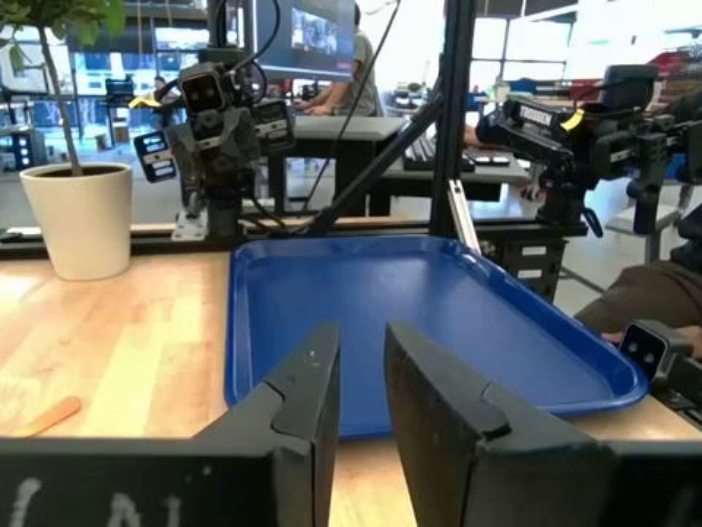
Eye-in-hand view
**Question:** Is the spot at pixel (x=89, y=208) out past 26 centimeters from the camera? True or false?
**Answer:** True

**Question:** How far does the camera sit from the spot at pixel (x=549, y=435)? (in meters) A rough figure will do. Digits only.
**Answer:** 0.06

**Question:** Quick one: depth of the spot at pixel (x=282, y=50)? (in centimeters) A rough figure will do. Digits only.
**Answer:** 113

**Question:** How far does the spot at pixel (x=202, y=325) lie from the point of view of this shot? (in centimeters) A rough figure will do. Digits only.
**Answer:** 51

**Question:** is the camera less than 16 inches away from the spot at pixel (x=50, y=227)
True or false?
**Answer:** False

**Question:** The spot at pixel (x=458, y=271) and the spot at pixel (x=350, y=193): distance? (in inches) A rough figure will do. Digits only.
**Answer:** 8

